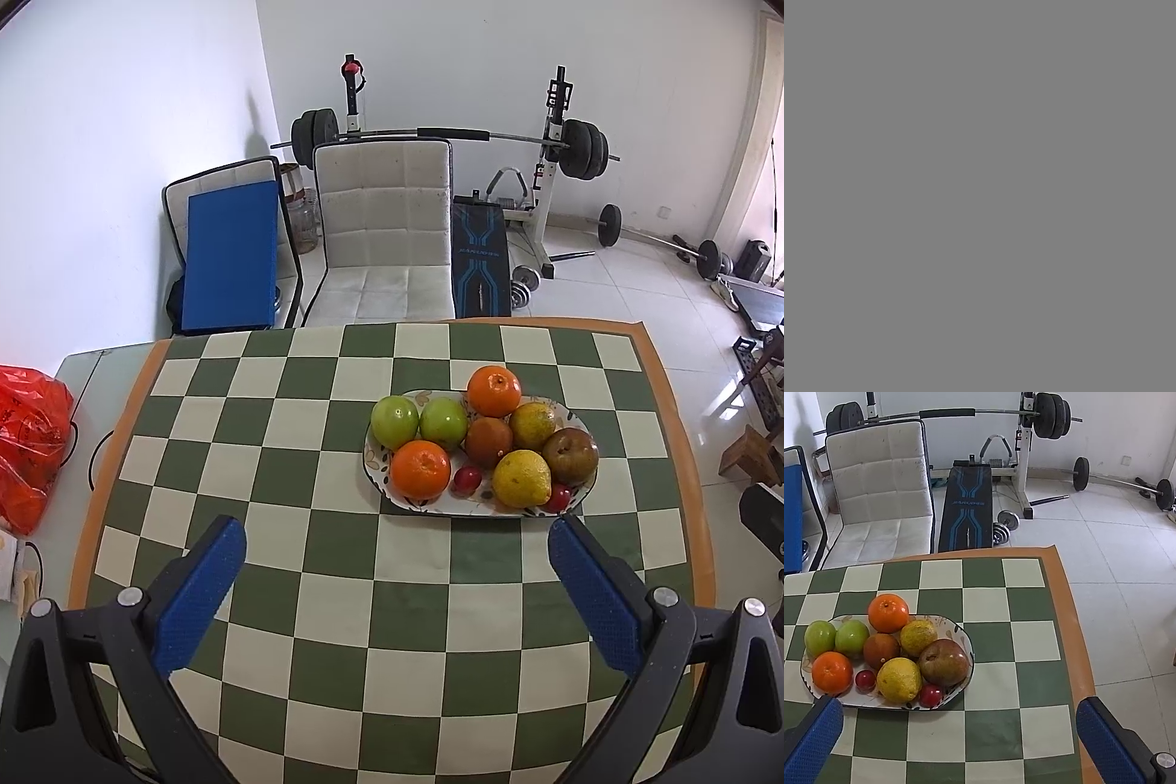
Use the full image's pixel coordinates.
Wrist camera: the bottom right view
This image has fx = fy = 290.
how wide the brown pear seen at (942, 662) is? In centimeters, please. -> The brown pear seen at (942, 662): about 6.3 cm.
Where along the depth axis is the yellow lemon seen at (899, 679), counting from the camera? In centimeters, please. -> It's about 35.0 cm away.
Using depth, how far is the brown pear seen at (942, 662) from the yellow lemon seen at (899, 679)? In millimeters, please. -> ~60 mm
